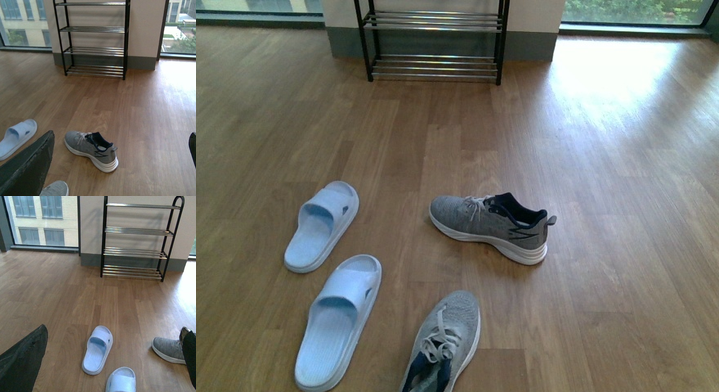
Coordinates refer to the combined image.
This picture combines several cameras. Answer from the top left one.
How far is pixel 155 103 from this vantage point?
1.018m

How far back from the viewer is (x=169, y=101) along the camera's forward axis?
3.365ft

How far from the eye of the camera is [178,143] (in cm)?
72.4

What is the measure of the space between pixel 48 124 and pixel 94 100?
335 mm

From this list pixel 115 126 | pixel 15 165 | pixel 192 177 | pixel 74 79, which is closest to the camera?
pixel 15 165

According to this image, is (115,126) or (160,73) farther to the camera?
(160,73)

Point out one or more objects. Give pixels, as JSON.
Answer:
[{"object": "wall", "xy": [141, 28]}]

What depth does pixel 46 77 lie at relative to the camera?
4.576 ft

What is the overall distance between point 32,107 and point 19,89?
0.284 m

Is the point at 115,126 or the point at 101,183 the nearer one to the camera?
the point at 101,183

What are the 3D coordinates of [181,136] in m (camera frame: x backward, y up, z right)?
(-0.759, -0.190, 0.405)

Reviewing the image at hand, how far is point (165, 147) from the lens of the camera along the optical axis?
715 millimetres

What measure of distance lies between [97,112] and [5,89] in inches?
28.84

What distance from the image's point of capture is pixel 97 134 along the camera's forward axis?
62.7 centimetres

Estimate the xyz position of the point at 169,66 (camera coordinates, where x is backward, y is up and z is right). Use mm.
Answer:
(-1541, 309, 694)

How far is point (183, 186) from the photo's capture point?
0.563m

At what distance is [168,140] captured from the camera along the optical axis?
74.4cm

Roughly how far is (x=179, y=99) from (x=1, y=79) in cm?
137.5
